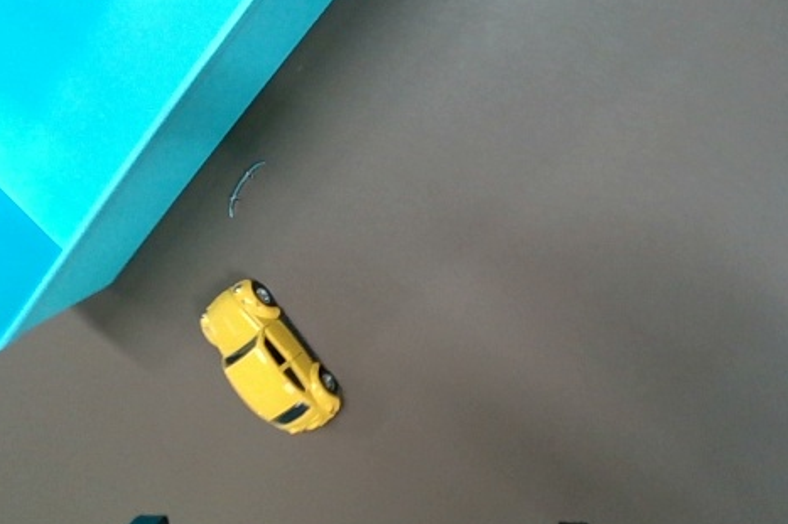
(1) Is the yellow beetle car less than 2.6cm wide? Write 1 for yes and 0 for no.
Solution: 0
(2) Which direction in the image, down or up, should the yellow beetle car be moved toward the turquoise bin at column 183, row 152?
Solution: up
